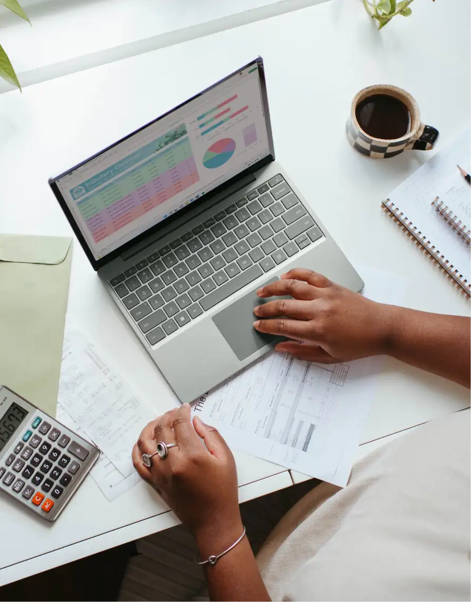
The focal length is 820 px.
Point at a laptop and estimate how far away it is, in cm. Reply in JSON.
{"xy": [199, 229], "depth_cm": 102.4}
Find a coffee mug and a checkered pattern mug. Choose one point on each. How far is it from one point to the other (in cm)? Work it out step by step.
Coffee mug: at (387, 123), depth: about 106.9 cm
Checkered pattern mug: at (390, 146), depth: about 105.4 cm
Offset in the image plane: about 3.3 cm
Depth offset = 106.9 - 105.4 = 1.5 cm
Straight-line distance = sqrt(offset in the image plane^2 + depth offset^2) = sqrt(3.3^2 + 1.5^2) = 3.6 cm
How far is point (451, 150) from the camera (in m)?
1.091
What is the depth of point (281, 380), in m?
1.000
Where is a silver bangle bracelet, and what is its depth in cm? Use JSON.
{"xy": [217, 558], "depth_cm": 94.1}
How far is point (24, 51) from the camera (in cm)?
112.2
